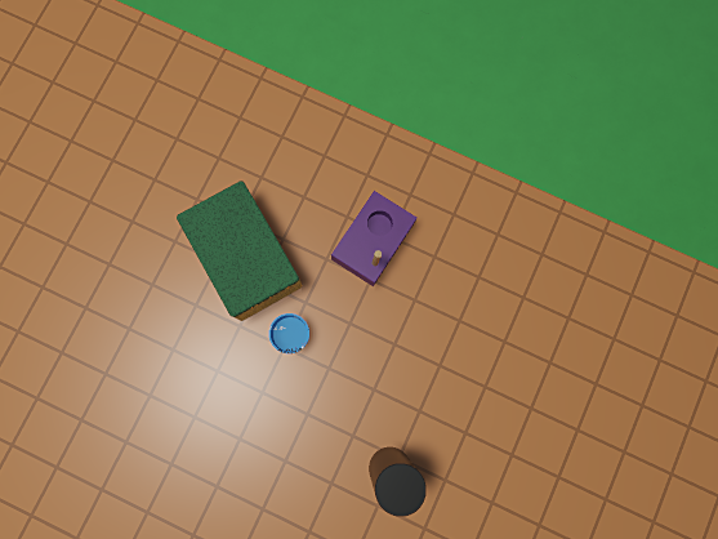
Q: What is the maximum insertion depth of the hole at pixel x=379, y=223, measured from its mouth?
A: About 0.01m.
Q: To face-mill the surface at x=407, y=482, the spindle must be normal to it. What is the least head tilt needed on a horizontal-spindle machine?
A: About 90 degrees.
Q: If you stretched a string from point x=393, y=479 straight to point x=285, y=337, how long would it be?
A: About 0.16m.
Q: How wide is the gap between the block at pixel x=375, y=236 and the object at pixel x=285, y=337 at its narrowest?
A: About 0.06m.
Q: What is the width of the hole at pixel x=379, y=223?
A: About 0.02m.
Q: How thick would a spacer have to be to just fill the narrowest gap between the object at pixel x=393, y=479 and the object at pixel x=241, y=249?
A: About 0.16m.
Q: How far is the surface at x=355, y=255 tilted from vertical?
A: About 90 degrees.
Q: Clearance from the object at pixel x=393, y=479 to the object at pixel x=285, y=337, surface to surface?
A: About 0.11m.
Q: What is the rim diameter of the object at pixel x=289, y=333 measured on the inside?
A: About 0.03m.
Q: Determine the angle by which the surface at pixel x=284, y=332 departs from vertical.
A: About 90 degrees.
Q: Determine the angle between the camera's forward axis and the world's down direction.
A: About 12 degrees.
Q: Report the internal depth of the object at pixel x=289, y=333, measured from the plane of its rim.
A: About 0.01m.
